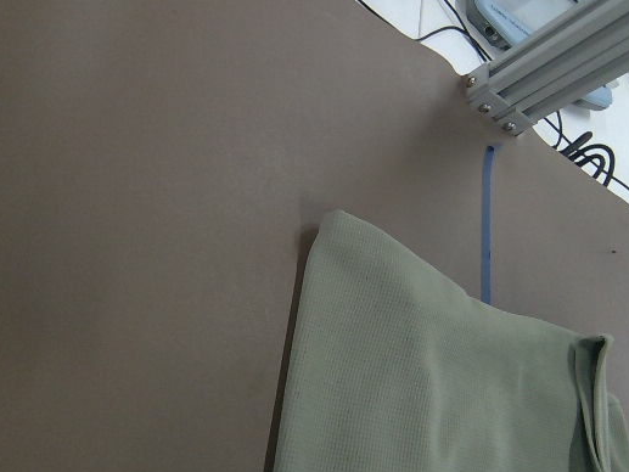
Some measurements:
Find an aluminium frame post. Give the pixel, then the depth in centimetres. (566, 49), 43.1 cm
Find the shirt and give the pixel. (443, 402)
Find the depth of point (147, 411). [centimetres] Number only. 24.7
